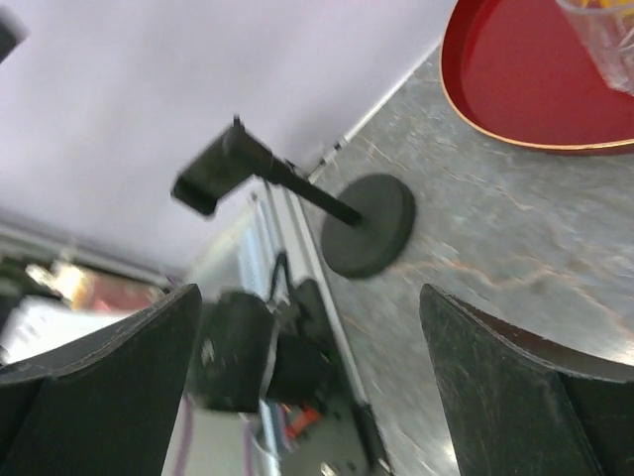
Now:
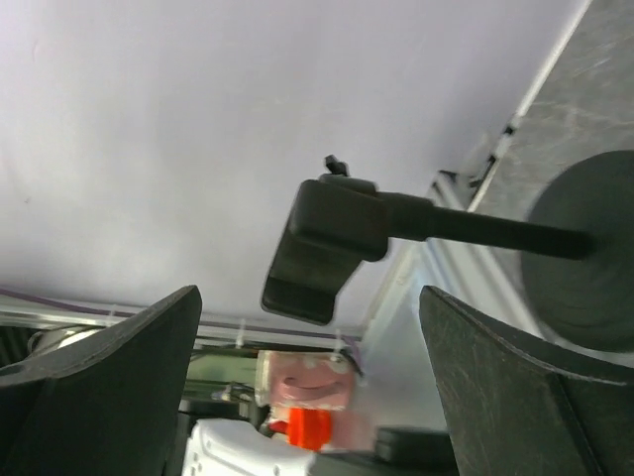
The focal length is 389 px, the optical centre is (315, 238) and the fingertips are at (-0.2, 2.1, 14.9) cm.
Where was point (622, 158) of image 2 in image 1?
[387, 178]
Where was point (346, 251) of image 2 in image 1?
[242, 170]
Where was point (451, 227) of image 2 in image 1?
[296, 186]
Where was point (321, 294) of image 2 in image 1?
[209, 197]
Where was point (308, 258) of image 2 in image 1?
[213, 171]
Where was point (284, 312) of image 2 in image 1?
[185, 203]
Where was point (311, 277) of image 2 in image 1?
[209, 184]
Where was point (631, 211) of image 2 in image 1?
[381, 205]
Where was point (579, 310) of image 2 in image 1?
[345, 255]
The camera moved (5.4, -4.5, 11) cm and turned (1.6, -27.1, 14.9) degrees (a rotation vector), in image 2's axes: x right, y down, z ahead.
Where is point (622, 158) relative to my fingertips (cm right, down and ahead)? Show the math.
Match in image 1: (387, 178)
Lens distortion: small, but there's too little parallax to triangulate reliably
Depth ≈ 20.6 cm
Right of the camera ≈ 16.5 cm
Down from the camera ≈ -4.3 cm
Offset = (right, down, depth) - fingertips = (16.5, -4.3, 20.6) - (-0.2, 2.1, 14.9) = (16.7, -6.4, 5.7) cm
Would the fingertips close on that exact spot? no
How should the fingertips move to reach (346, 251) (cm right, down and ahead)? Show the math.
Match in image 1: (242, 170)
Lens distortion: small
Corrected for the turn = (242, 170) rotated by (-1.6, 27.1, -14.9) degrees = (414, 177)
Parallax in y = 177 - 251 = -74 px
Pixels from centre = 177 - 238 = -61 px
Depth = (focal length * move down - pixels from centre * move ahead) / parallax = (389 * (-4.5) - (-61) * 11) / (-74) = (-1750.5 - (-671)) / (-74) = -1079.5 / (-74) = 14.6 cm
Right of the camera = (x - centre x) * depth / focal length = (346 - 315) * 14.6 / 389 = 1.2 cm
Down from the camera = (y - centre y) * depth / focal length = (251 - 238) * 14.6 / 389 = 0.5 cm
Offset = (right, down, depth) - fingertips = (1.2, 0.5, 14.6) - (-0.2, 2.1, 14.9) = (1.4, -1.6, -0.3) cm
Would the fingertips close on that exact spot? maybe
